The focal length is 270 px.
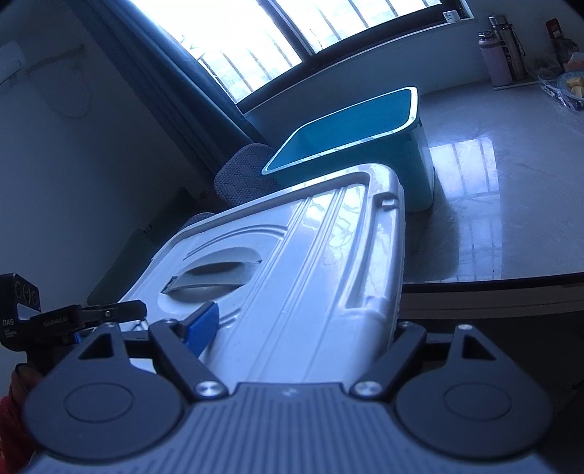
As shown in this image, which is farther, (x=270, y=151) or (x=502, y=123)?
(x=270, y=151)

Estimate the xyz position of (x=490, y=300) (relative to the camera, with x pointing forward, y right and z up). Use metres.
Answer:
(0.275, 0.252, -0.070)

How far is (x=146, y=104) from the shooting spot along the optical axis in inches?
43.69

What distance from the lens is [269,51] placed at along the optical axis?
3.477ft

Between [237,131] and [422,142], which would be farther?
[237,131]

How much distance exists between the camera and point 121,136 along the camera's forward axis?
1353mm

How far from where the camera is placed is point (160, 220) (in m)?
1.489

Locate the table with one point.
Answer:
(511, 204)

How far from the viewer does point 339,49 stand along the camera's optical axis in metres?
0.932

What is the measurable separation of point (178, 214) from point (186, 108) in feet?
2.201

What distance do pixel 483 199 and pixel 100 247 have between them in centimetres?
173.5

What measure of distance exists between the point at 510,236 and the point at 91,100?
2.030 m

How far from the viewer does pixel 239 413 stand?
0.047 m

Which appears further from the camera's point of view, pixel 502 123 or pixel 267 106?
pixel 267 106

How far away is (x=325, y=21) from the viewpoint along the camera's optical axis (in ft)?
2.861

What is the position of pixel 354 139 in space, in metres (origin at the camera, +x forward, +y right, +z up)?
(0.571, 0.140, 0.241)

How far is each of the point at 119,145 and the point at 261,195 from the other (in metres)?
1.059

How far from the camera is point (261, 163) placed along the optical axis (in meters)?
1.168
